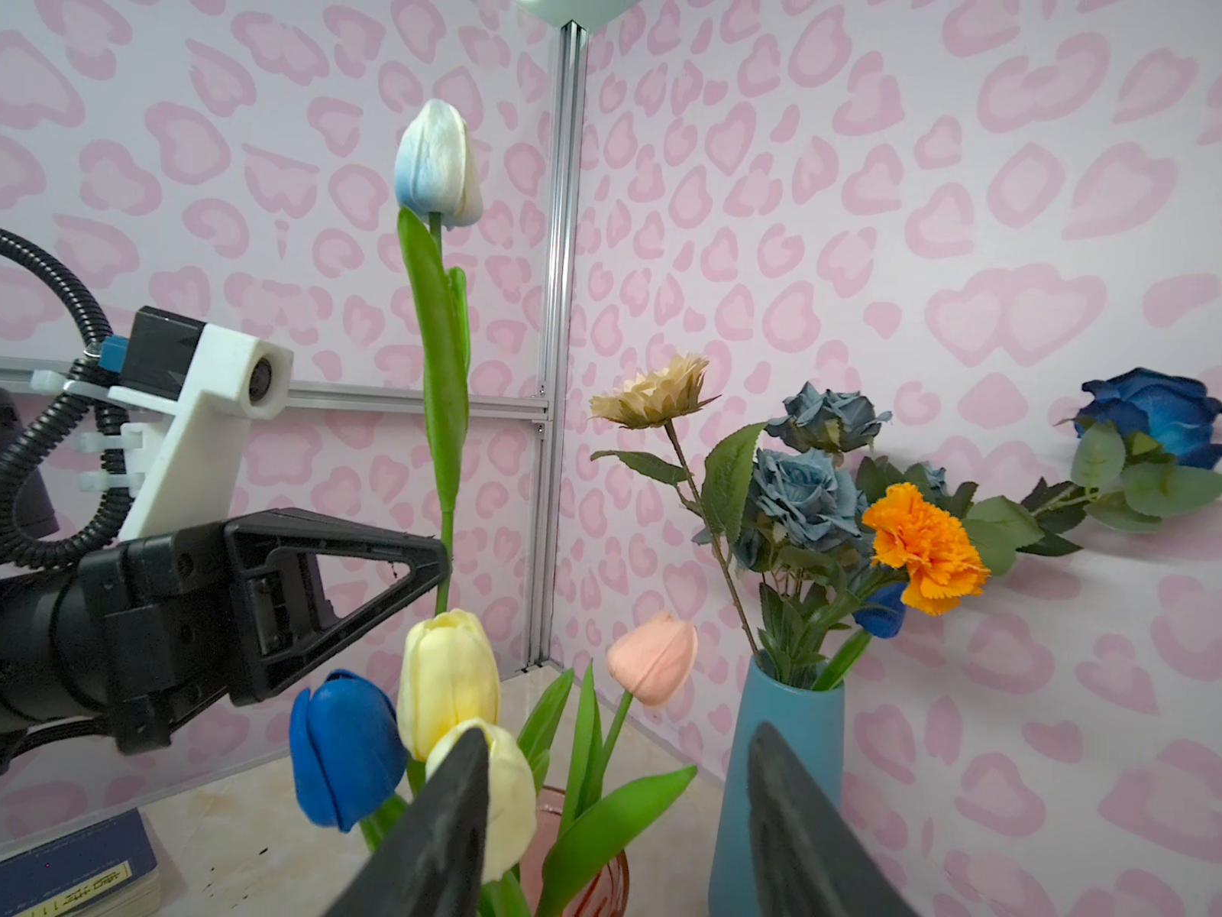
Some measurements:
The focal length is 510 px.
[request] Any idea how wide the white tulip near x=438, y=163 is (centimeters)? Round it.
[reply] The white tulip near x=438, y=163: about 3 centimeters.
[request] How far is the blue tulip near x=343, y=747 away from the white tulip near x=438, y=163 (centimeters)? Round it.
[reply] roughly 20 centimeters
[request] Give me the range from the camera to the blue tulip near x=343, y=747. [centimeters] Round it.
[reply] Roughly 16 centimeters from the viewpoint.
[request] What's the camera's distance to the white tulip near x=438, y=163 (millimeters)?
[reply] I'd say 196 millimeters.
